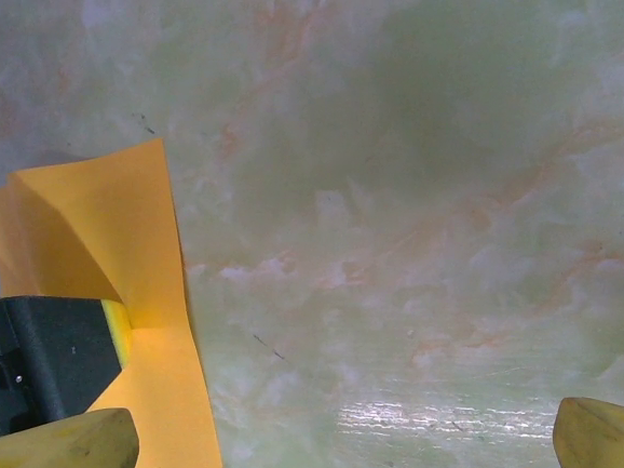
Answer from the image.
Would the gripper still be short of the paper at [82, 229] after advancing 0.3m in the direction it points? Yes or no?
No.
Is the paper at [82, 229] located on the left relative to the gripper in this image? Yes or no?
Yes.
